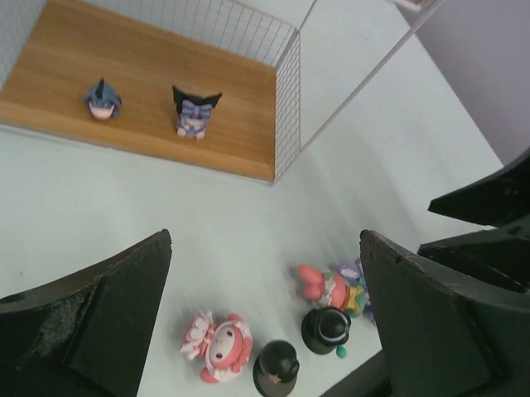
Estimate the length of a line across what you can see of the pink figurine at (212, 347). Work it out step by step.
True size ≈ 5.9 cm
Opposite edges: (182, 345), (250, 351)
Apparent size = √((250 − 182)² + (351 − 345)²) = 68 px
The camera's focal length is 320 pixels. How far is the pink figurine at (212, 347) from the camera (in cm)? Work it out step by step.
Distance from the camera = focal length × true size ÷ apparent size = 320 × 5.9 ÷ 68 = 27.8 cm
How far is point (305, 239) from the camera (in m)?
0.39
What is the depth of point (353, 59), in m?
0.58
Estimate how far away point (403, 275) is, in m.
0.10
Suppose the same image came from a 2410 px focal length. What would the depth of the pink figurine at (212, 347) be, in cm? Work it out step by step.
Distance from the camera = focal length × true size ÷ apparent size = 2410 × 5.9 ÷ 68 = 209.1 cm
